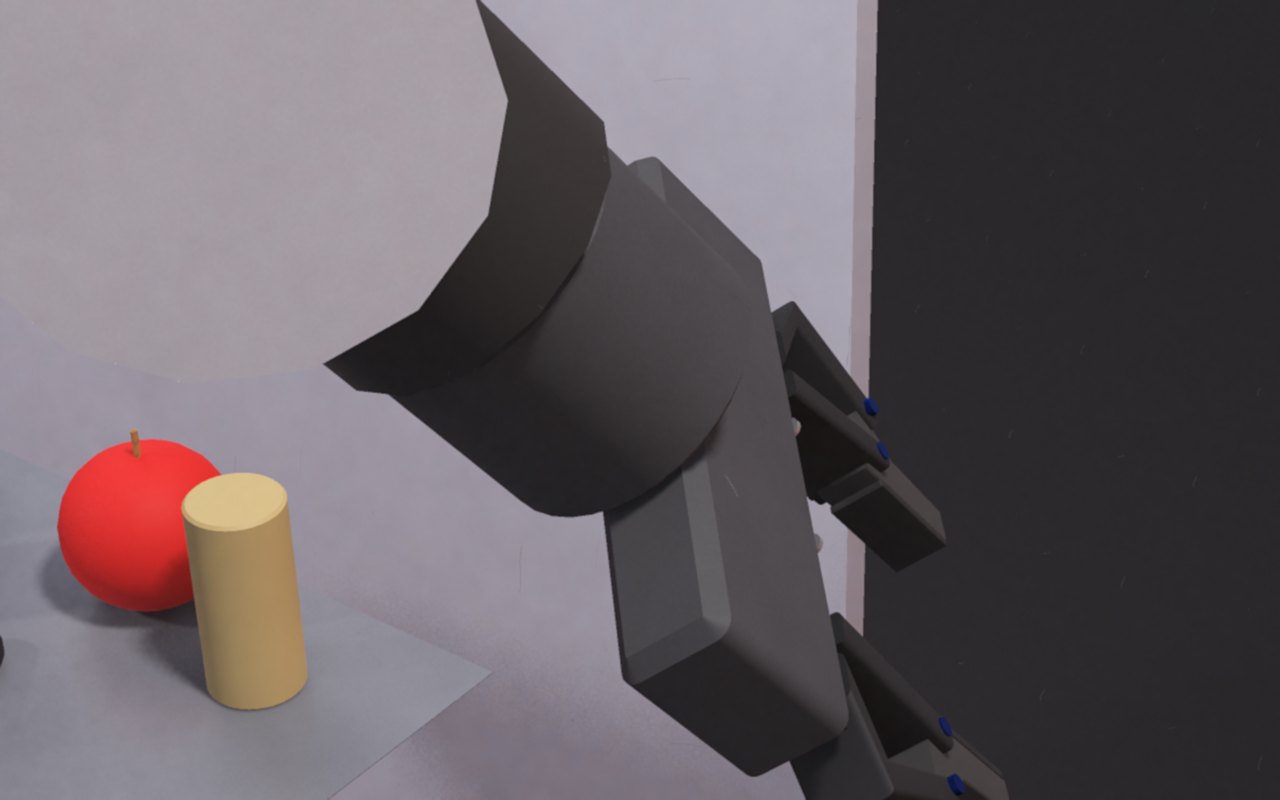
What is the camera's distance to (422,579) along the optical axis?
137.3 centimetres

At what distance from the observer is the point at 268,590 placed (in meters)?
0.807

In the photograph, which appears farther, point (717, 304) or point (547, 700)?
point (547, 700)

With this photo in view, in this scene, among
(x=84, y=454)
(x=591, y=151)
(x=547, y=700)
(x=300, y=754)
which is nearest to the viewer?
(x=591, y=151)

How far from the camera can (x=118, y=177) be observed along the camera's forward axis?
398 mm

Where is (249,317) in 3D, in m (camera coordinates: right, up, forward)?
(-0.064, 0.014, 0.414)

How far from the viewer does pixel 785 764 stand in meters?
1.296

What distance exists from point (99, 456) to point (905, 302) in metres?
2.036

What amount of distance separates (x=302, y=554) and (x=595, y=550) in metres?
0.206

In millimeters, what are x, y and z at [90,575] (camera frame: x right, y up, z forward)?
(-186, -59, 854)

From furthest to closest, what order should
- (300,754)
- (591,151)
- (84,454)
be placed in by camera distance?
(84,454) → (300,754) → (591,151)

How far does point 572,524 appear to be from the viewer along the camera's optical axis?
129.5cm

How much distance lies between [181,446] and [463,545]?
0.480 metres

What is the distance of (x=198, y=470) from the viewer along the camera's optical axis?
0.862 m

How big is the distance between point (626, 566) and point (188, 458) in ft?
1.342

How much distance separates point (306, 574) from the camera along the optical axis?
55.96 inches

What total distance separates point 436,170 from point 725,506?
0.370ft

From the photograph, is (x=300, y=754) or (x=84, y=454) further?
(x=84, y=454)

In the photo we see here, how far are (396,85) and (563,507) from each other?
0.403ft

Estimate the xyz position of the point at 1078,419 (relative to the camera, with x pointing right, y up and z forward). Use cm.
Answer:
(45.5, -2.0, 261.2)

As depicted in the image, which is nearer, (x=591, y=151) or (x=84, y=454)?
(x=591, y=151)

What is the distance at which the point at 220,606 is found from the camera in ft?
2.649

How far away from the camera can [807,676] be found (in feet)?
1.582
